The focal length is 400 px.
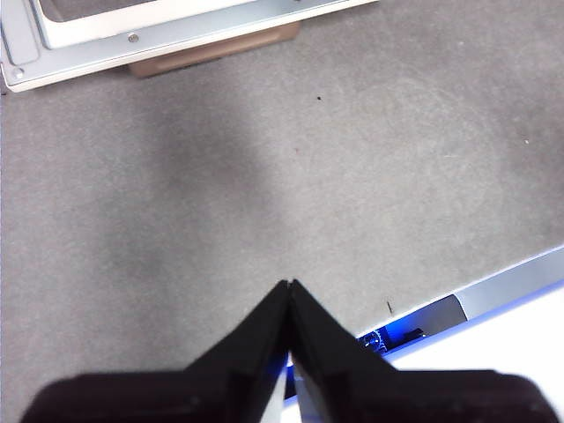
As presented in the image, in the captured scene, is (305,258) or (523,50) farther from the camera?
(523,50)

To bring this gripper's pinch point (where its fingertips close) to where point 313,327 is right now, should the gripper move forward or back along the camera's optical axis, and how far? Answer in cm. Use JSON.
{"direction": "back", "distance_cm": 2.7}

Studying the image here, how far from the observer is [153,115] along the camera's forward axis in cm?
31.1

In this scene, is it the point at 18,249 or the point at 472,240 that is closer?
the point at 18,249

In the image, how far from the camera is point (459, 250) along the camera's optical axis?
1.051 ft

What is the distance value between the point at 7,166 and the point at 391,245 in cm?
29.0

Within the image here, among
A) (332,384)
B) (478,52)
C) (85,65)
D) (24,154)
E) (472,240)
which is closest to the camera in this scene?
(332,384)

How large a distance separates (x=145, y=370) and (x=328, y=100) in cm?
24.6

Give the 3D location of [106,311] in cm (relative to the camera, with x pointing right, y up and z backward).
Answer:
(-12.6, -6.9, -27.7)

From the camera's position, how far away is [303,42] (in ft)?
1.120

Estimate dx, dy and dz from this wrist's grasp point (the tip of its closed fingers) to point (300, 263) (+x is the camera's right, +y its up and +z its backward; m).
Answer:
(0.008, -0.009, -0.179)

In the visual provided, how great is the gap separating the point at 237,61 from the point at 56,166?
0.160 m

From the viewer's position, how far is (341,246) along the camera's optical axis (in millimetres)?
309

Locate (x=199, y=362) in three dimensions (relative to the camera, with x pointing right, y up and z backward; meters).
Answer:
(-0.018, -0.031, -0.081)

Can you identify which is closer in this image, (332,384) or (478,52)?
(332,384)

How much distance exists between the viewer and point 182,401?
53 millimetres

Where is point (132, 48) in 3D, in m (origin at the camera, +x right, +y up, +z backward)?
(-0.105, 0.110, -0.270)

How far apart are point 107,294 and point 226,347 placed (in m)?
0.224

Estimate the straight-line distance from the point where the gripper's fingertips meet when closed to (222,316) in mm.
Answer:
176

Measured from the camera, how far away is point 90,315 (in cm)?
27.6

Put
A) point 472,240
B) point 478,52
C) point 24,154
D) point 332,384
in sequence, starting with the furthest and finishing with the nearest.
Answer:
1. point 478,52
2. point 472,240
3. point 24,154
4. point 332,384

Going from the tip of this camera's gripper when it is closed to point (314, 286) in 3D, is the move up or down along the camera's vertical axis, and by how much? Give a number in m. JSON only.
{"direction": "down", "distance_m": 0.026}

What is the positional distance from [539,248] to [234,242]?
0.248 m

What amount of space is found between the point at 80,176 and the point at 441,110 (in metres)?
0.294

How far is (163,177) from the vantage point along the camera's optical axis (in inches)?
11.88

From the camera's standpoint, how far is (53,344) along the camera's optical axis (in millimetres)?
269

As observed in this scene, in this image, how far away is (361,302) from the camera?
301 mm
